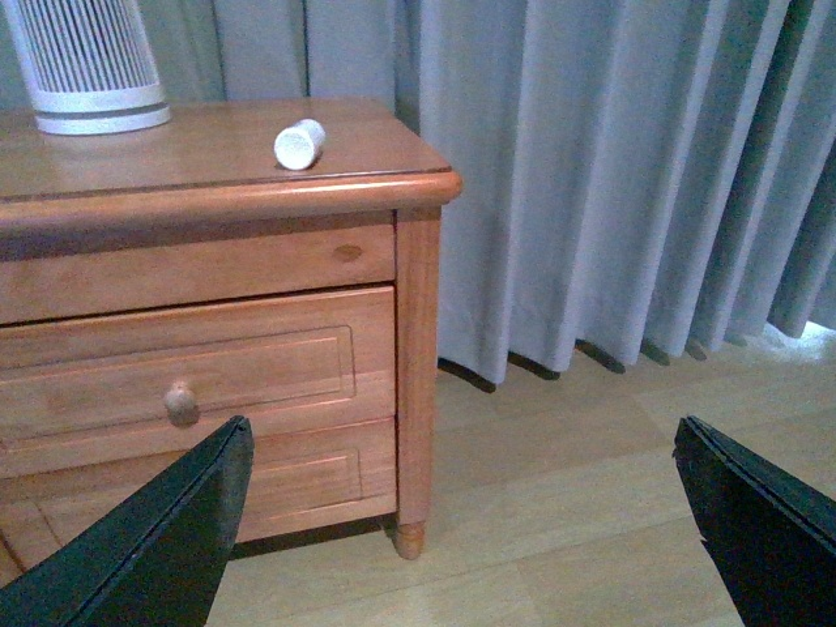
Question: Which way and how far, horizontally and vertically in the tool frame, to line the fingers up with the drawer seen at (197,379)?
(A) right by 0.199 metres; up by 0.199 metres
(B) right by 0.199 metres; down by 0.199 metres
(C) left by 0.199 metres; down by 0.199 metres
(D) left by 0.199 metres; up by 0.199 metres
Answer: C

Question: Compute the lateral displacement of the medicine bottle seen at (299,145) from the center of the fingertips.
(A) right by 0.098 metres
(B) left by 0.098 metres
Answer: B

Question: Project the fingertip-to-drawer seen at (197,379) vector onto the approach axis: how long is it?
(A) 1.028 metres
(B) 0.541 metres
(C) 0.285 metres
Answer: C

